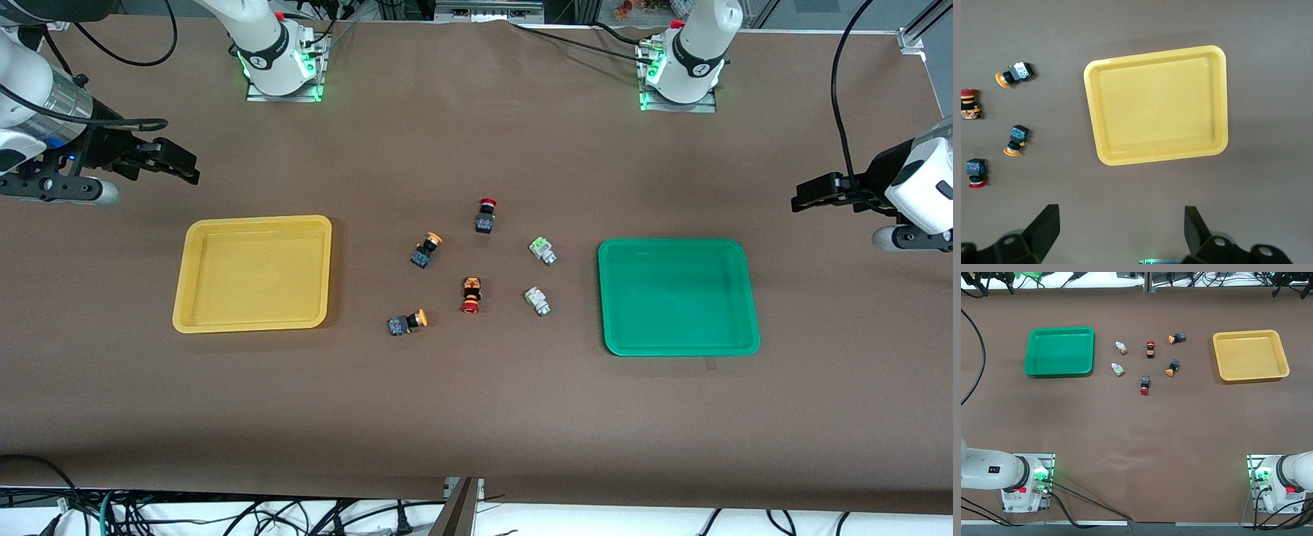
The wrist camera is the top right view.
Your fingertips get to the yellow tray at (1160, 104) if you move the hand 6.9 cm right, 8.7 cm up and 38.9 cm forward.
